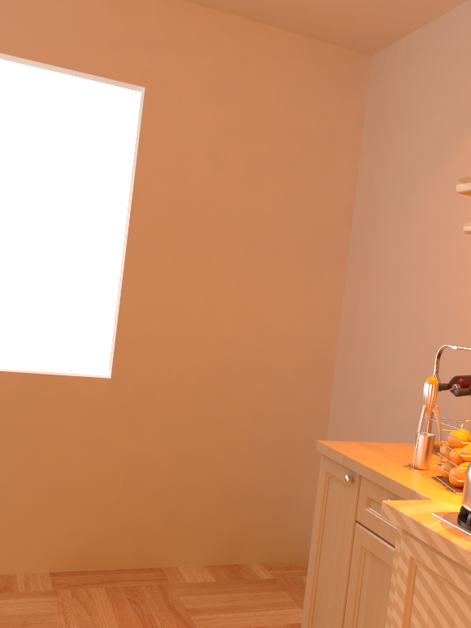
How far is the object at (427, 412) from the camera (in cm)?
223.5
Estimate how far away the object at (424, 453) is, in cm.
222.2
